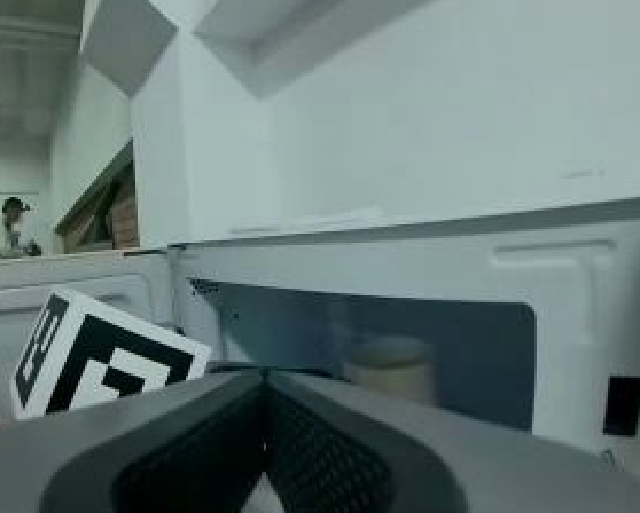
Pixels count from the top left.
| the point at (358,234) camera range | 0.167 m |
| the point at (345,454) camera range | 0.076 m |
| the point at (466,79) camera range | 0.425 m |
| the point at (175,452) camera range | 0.068 m |
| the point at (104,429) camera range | 0.065 m |
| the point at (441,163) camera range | 0.476 m |
